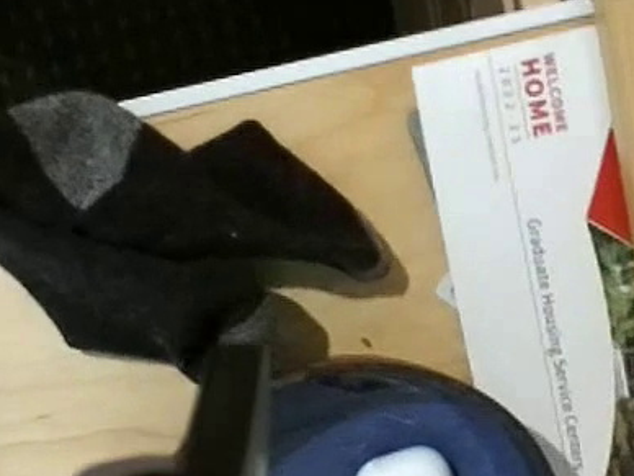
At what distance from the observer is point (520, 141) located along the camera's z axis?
536mm

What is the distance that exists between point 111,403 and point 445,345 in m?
0.156

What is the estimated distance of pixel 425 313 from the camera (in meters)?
0.555

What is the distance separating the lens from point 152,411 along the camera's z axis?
55.7 cm

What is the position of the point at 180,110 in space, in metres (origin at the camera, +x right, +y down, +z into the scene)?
(-0.058, -0.055, 0.524)

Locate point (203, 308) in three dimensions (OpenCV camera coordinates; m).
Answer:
(-0.046, 0.029, 0.493)

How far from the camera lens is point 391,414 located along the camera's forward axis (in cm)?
54.7

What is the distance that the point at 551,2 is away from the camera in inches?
21.16

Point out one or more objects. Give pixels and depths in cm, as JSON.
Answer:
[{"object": "printed leaflet", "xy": [500, 236], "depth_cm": 54.5}]

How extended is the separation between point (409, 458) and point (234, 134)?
6.49 inches

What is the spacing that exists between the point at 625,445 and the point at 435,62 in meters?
0.205

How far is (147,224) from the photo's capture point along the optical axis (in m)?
0.495

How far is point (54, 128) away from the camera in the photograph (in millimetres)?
509

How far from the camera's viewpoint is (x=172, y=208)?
0.496m

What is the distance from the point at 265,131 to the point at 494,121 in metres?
0.102
